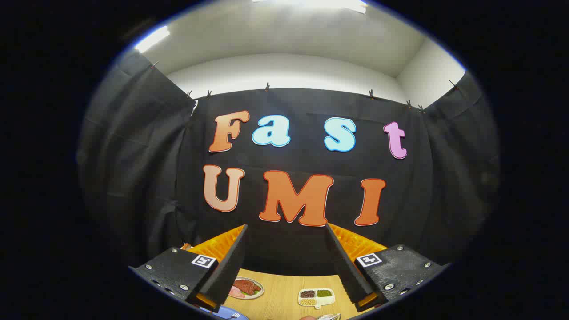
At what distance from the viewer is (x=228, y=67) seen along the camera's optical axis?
131.0 centimetres

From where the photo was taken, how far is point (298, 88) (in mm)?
909

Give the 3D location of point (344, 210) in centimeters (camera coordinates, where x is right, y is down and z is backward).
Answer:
(29.2, 26.7, -68.8)

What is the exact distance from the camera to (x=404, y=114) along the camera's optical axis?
0.76 meters

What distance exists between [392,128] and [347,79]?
937 mm

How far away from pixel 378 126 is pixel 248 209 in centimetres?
96.0

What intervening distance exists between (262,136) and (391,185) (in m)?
0.83

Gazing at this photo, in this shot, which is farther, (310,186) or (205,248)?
(310,186)

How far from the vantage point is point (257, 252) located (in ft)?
2.21

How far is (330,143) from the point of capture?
30.67 inches

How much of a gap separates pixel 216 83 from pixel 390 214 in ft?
6.81

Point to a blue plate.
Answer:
[222,312]

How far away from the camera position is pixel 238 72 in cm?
127.2

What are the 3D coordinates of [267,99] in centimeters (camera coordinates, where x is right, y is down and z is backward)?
(-14.4, -52.5, -90.9)

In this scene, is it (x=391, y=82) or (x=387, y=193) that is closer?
(x=387, y=193)

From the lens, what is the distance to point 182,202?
2.484 feet

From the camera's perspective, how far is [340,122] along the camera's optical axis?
802 mm
